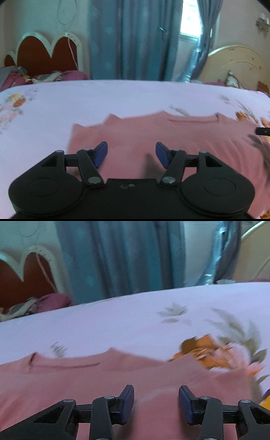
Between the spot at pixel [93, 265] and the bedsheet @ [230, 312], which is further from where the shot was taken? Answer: the spot at pixel [93, 265]
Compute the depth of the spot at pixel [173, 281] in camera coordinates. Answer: roughly 1143 mm
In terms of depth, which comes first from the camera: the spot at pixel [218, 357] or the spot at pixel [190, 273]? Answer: the spot at pixel [218, 357]
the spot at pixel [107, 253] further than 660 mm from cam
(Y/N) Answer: Y
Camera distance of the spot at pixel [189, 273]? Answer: roughly 1169 mm
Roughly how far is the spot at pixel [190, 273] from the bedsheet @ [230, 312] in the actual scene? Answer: roughly 955 mm
